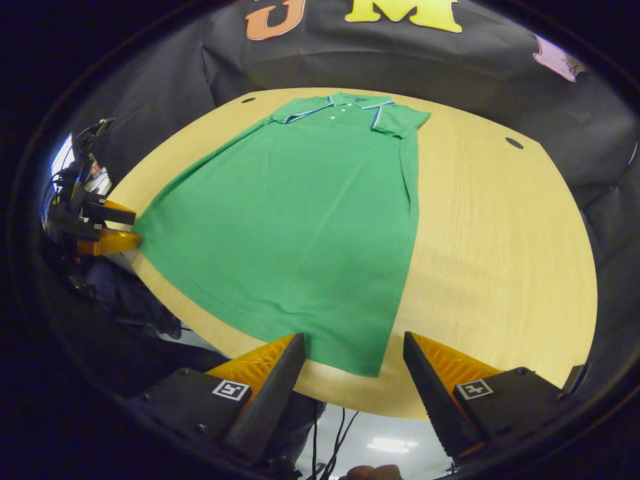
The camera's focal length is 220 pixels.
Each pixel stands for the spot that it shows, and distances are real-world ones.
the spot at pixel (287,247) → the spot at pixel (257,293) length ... 6.2 cm
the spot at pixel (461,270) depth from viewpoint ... 18.0 cm
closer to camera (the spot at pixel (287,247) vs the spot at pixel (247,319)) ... the spot at pixel (247,319)
